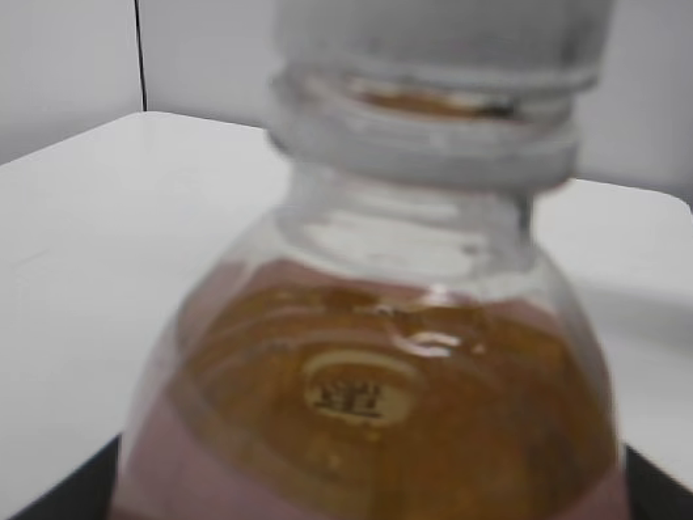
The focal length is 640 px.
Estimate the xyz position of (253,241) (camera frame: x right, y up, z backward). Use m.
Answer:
(-0.065, 0.013, -0.447)

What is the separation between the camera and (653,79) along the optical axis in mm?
552

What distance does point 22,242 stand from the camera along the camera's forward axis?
1.433 ft

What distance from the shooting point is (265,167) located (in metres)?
0.599

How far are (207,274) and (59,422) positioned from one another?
0.144 meters

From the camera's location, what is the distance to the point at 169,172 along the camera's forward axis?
57.3 centimetres

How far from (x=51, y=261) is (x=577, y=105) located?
1.495 feet

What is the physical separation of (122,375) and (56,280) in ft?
0.358

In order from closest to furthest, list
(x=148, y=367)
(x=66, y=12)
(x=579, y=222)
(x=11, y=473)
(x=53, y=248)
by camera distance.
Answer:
(x=11, y=473)
(x=148, y=367)
(x=53, y=248)
(x=579, y=222)
(x=66, y=12)

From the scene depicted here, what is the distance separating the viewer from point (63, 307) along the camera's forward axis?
371 millimetres

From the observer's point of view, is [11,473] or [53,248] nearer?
[11,473]

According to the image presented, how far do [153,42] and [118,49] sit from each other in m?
0.039

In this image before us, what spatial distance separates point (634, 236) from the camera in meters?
0.504

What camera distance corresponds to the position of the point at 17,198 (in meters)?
0.503

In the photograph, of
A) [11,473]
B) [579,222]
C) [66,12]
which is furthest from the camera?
[66,12]

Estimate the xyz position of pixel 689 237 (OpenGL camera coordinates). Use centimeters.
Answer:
(26.8, 1.8, -50.8)

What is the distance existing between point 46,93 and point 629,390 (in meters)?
0.593

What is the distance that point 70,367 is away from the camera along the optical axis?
325 mm

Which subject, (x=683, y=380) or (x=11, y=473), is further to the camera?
(x=683, y=380)

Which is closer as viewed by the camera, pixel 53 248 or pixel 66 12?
pixel 53 248

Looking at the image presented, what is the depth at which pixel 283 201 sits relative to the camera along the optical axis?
1.694ft

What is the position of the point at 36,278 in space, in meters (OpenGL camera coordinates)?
(-0.190, -0.011, -0.398)

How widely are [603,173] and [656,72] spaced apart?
0.099 meters
